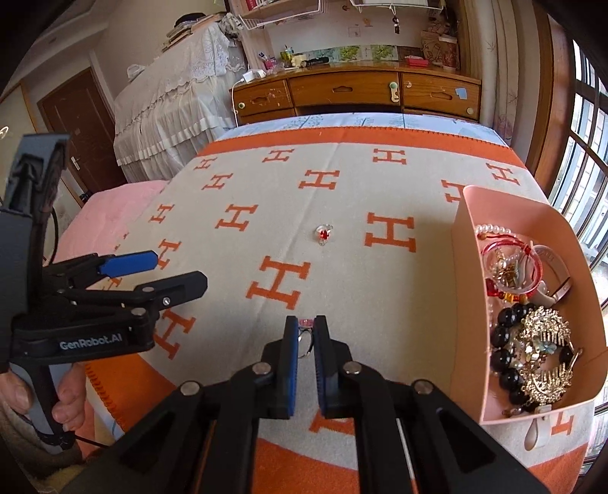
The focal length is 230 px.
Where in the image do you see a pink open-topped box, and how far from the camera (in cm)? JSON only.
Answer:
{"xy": [466, 304], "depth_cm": 12.4}

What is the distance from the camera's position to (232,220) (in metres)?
0.262

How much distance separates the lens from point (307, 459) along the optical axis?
104 millimetres

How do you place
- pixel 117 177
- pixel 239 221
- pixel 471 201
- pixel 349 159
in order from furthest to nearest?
pixel 117 177
pixel 349 159
pixel 239 221
pixel 471 201

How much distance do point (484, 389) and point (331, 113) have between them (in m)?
1.118

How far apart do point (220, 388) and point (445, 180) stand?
294 millimetres

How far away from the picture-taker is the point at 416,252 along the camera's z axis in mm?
181

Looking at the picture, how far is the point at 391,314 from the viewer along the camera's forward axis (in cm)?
15.4

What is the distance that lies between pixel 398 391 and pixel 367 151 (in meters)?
0.317

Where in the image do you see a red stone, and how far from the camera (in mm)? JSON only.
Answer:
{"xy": [324, 233], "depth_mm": 210}

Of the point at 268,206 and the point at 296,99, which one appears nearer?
the point at 268,206

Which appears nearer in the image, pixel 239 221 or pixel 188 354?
pixel 188 354

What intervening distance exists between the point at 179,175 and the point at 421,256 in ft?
1.524

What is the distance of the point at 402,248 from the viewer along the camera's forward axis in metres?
0.186

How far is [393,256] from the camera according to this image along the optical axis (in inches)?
7.21

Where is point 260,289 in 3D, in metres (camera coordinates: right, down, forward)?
(-0.037, 0.023, 0.192)

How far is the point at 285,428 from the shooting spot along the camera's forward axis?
120mm

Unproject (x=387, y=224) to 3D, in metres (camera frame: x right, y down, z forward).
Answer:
(0.078, -0.035, 0.207)

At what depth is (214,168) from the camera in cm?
38.2

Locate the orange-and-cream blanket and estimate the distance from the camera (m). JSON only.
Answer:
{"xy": [342, 289], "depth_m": 0.175}
